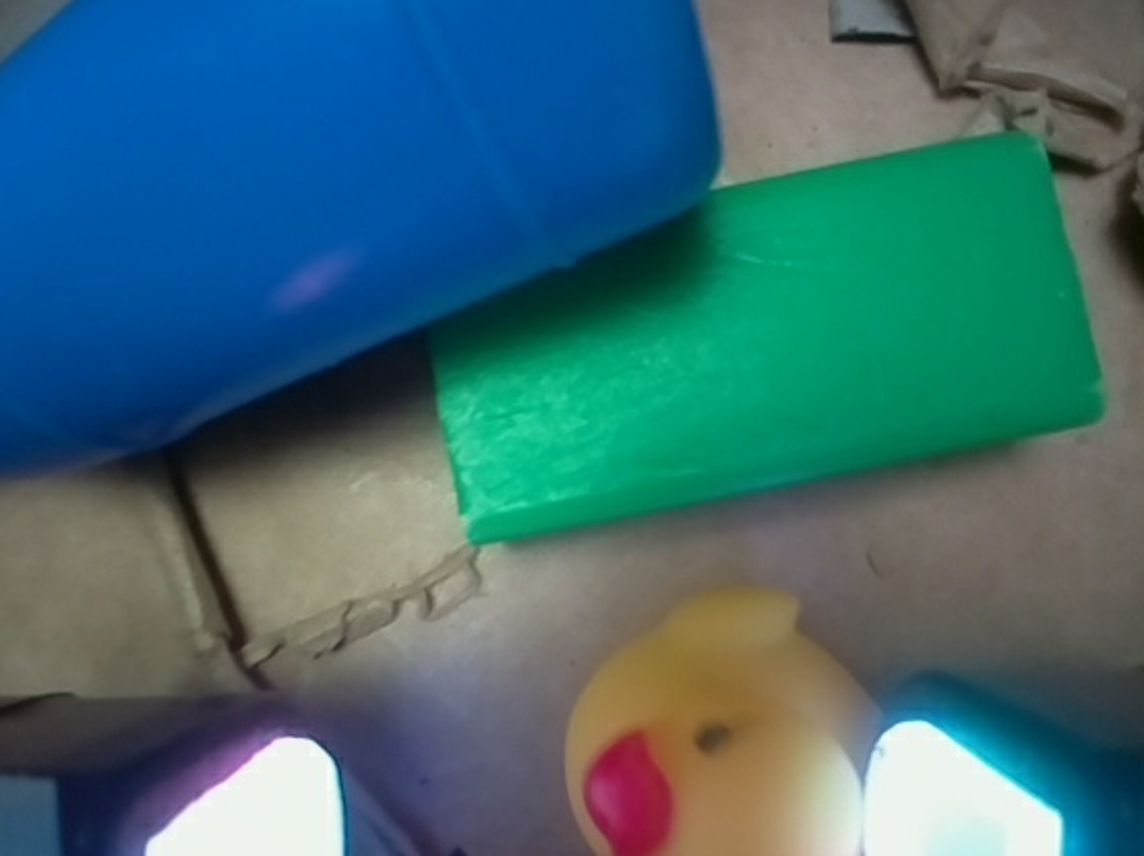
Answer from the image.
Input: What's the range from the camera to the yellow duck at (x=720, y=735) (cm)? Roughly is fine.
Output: 5
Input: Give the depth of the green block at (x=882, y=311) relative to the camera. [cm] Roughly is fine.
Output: 6
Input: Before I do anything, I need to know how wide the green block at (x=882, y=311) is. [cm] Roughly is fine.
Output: 3
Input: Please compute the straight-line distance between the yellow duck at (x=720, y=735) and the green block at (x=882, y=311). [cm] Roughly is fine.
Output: 4
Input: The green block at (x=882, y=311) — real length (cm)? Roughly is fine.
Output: 6
